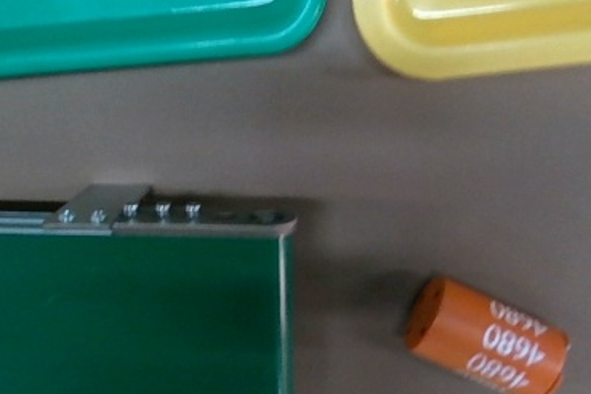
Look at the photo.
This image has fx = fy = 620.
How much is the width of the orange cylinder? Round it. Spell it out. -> four centimetres
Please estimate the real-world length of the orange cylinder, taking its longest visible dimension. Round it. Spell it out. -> nine centimetres
